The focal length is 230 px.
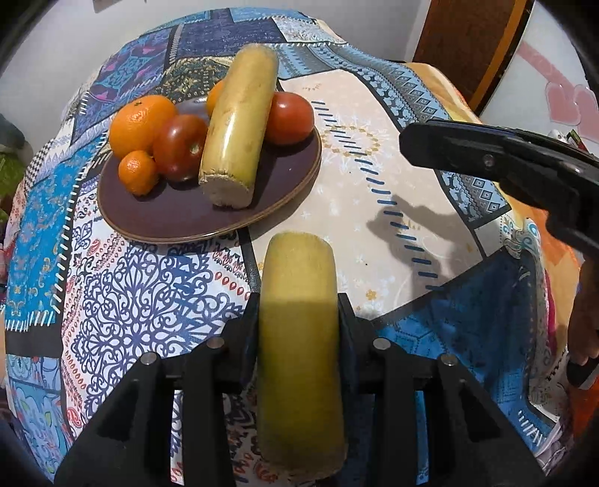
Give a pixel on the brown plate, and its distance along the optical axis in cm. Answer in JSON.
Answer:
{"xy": [180, 221], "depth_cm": 13.6}

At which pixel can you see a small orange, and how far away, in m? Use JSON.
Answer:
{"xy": [137, 172], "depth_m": 0.126}

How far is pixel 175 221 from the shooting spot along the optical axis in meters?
0.135

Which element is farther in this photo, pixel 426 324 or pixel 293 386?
pixel 426 324

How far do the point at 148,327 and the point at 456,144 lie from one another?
17.0 cm

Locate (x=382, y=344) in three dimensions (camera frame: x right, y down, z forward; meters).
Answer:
(0.030, 0.038, 0.075)

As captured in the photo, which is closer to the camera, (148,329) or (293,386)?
(293,386)

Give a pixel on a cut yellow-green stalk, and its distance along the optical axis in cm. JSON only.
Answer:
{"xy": [236, 127], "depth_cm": 11.2}

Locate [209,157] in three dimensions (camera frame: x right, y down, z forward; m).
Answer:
(-0.049, -0.045, 0.111)

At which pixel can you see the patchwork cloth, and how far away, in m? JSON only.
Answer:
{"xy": [150, 300], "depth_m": 0.112}

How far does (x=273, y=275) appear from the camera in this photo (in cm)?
10.8

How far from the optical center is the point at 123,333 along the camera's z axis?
0.099 metres

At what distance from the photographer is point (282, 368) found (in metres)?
0.082

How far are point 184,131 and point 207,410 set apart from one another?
155mm

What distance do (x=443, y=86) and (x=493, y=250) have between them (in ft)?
0.782

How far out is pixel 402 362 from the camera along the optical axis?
0.065m

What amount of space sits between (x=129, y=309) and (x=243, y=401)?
87 millimetres

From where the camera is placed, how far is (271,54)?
11.9 cm

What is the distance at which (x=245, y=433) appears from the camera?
80 millimetres

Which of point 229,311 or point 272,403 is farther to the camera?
point 229,311

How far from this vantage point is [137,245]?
13.1 cm
